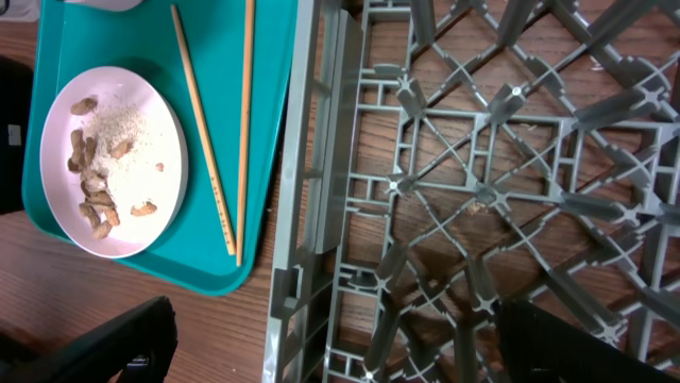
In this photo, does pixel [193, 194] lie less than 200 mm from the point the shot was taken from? No
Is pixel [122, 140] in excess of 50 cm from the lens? No
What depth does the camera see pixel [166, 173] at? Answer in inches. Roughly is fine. That's 13 in.
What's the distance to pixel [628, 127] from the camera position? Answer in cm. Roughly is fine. 21 cm from the camera.
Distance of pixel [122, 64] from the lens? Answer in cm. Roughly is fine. I'd say 35 cm.
